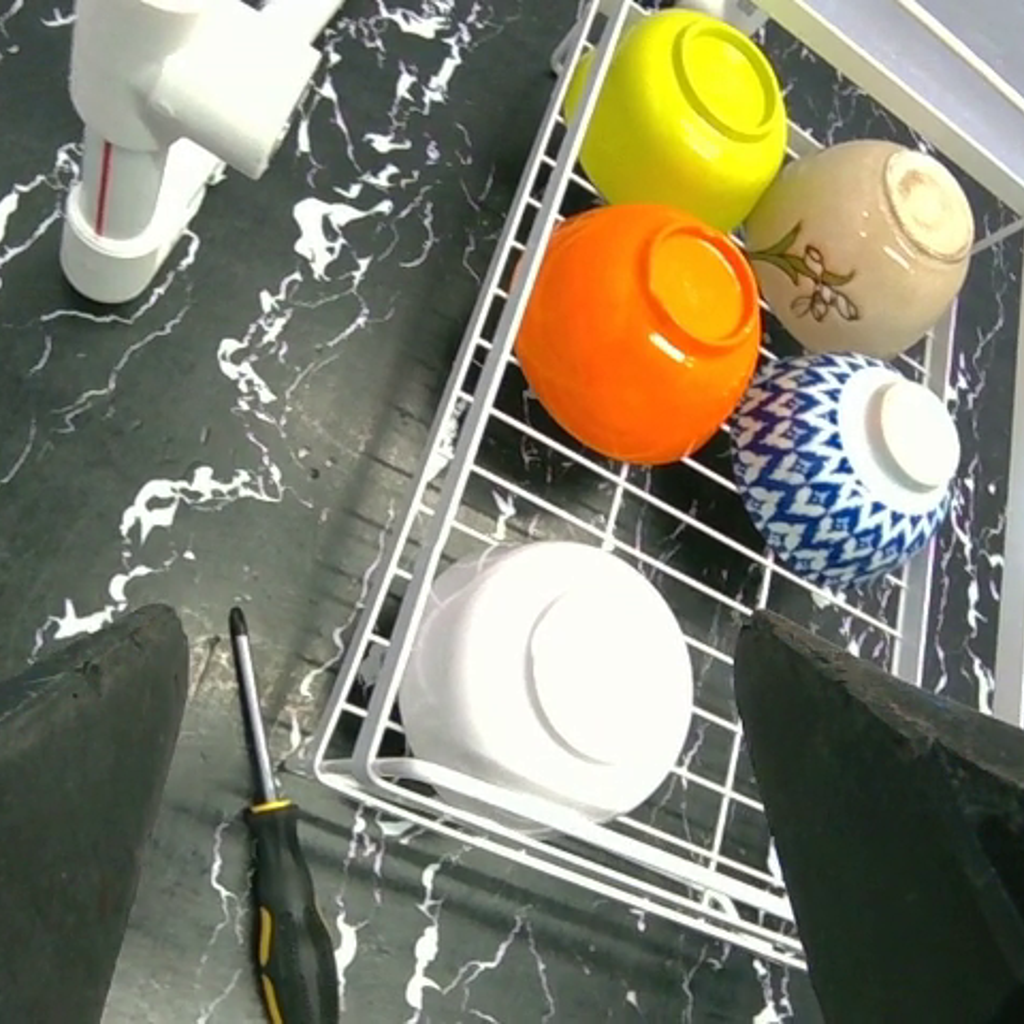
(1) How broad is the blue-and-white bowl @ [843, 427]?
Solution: 9.4 centimetres
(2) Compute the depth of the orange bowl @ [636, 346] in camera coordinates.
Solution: 35.4 centimetres
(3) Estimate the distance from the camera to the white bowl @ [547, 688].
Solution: 29.3 centimetres
